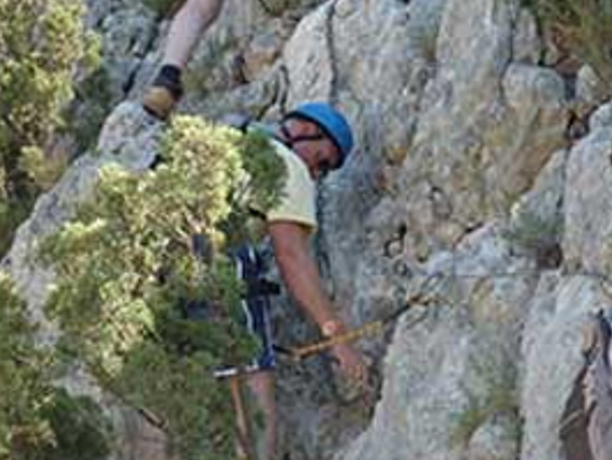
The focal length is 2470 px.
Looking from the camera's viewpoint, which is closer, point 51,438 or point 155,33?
point 51,438

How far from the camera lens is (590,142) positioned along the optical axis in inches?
446

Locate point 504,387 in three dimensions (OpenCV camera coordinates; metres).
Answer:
(0.86, 0.68, 10.70)

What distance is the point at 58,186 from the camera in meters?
14.3

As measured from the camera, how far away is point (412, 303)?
11827 millimetres

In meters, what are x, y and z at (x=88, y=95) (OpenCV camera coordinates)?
(-1.35, -0.83, 15.36)

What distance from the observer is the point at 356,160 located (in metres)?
13.2

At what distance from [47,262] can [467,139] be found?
2338 millimetres

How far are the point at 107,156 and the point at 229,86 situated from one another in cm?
118

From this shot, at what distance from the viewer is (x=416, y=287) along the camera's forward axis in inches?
471

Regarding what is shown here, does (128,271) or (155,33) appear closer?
(128,271)

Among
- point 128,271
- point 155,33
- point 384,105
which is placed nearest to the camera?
point 128,271

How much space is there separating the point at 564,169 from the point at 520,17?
1.20 m

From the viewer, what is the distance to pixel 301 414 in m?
12.2

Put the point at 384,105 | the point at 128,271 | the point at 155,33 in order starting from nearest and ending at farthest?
1. the point at 128,271
2. the point at 384,105
3. the point at 155,33

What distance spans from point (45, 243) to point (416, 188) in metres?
2.18

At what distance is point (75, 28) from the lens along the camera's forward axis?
15.1 metres

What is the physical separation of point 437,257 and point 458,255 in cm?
19

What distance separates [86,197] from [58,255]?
5.99 ft

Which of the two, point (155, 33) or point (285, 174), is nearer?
point (285, 174)

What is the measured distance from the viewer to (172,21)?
16294 mm

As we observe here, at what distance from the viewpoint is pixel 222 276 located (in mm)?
11275

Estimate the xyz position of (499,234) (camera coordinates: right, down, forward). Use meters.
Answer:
(0.92, 0.02, 11.72)
